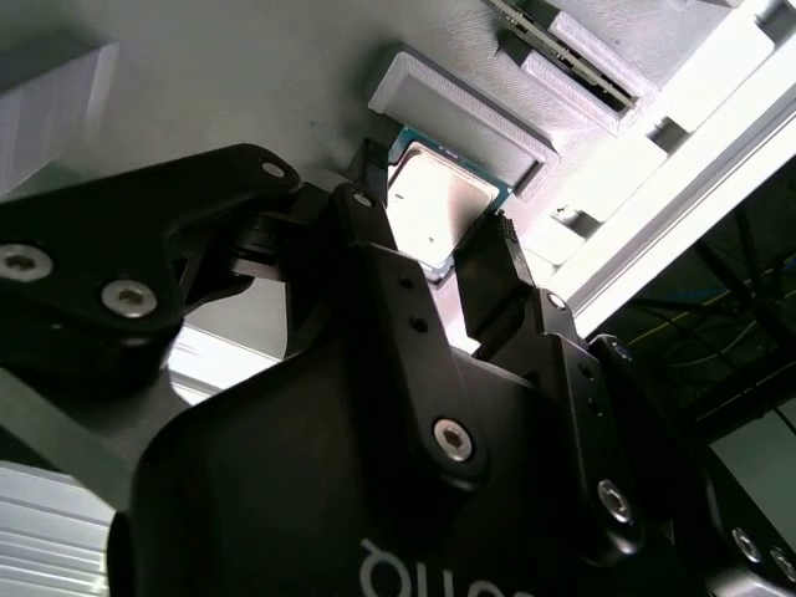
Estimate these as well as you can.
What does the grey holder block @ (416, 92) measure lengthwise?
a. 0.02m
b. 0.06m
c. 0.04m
b
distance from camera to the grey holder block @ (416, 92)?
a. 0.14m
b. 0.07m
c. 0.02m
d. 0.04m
a
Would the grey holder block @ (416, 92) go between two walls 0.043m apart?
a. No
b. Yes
b
